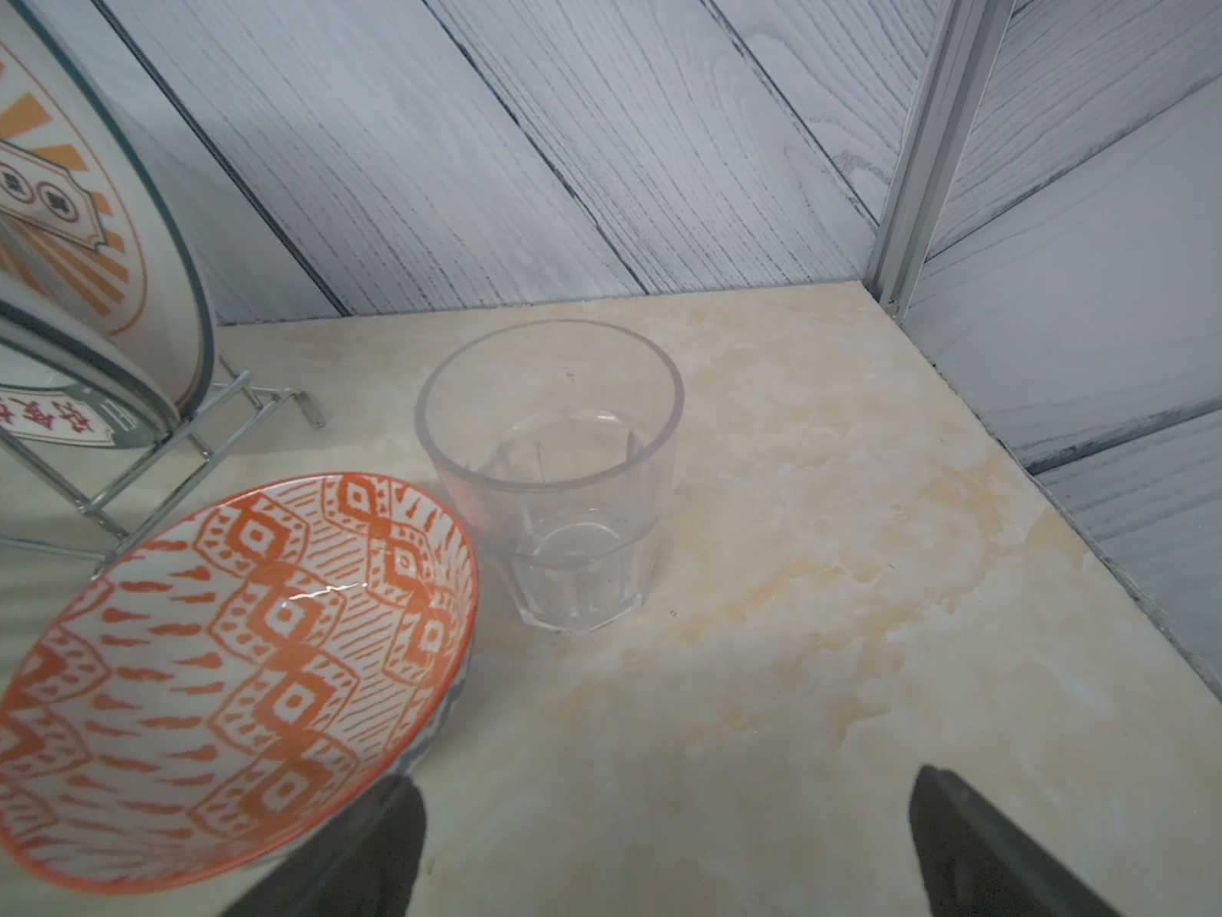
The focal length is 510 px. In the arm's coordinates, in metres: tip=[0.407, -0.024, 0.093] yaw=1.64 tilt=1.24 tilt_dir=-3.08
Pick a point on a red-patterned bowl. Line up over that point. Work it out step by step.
Red-patterned bowl: at (239, 668)
Going straight down, the gripper lands at: (666, 871)
Error right in the picture ≈ -0.147 m
Error up in the picture ≈ 0.049 m
Picture right, in the arm's axes = (cos(yaw), sin(yaw)) = (cos(1.64), sin(1.64)) = (-0.069, 0.998)
Picture up, in the arm's axes = (-sin(yaw), cos(yaw)) = (-0.998, -0.069)
Move = error right · picture right + error up · picture up = -0.147 · (-0.069, 0.998) + 0.049 · (-0.998, -0.069) = (-0.039, -0.150) m
Goal = tip + move = (0.407, -0.024) + (-0.039, -0.150) = (0.368, -0.174) m
Distance to move = √((-0.039)² + (-0.150)²) = 0.155 m
Lined up before the move (within 0.02 m)? 0.155 ≥ 0.02, so no
